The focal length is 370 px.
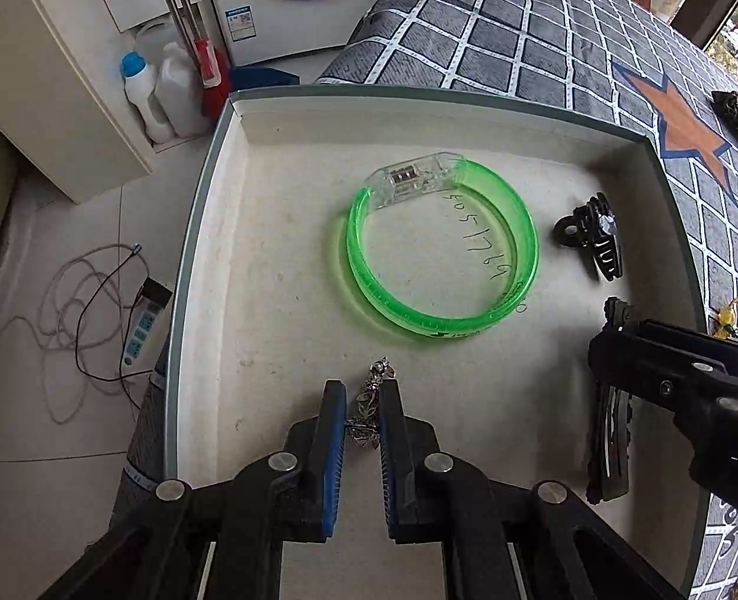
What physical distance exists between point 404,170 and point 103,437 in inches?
33.65

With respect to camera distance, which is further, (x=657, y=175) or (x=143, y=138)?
(x=143, y=138)

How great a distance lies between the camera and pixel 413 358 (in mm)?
135

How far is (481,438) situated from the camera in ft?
0.417

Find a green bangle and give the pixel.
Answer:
[442,248]

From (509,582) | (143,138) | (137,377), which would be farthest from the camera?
(143,138)

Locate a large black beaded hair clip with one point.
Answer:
(608, 444)

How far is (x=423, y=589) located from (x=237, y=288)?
0.145m

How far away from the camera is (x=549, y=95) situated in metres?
0.189

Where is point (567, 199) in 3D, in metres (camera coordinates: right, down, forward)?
(0.100, -0.050, 0.159)

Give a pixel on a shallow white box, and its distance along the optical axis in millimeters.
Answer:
(217, 225), 134 millimeters

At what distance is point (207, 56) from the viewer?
0.627 metres

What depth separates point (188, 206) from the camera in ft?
2.578

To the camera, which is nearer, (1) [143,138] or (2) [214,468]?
(2) [214,468]

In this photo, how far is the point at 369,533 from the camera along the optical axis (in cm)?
11.6

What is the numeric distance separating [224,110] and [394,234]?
3.57 inches

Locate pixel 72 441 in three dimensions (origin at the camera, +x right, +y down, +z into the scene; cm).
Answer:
(-70.4, 34.1, 60.7)

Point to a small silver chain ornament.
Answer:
[371,408]

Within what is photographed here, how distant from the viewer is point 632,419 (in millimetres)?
130

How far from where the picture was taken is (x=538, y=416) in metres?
0.130

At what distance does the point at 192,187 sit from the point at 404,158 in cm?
81.4
